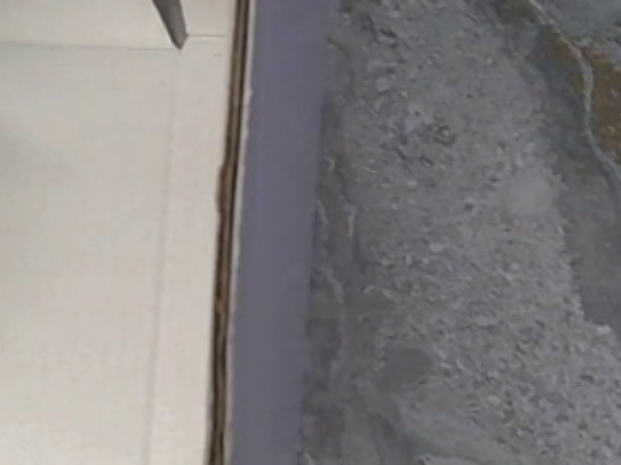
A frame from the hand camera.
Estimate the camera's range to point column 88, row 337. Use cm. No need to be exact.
23
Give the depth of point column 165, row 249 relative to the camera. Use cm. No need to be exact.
23
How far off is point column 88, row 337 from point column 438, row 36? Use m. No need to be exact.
0.12
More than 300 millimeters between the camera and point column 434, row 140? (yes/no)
no
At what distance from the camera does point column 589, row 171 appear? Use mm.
230
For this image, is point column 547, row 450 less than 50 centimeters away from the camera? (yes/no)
yes
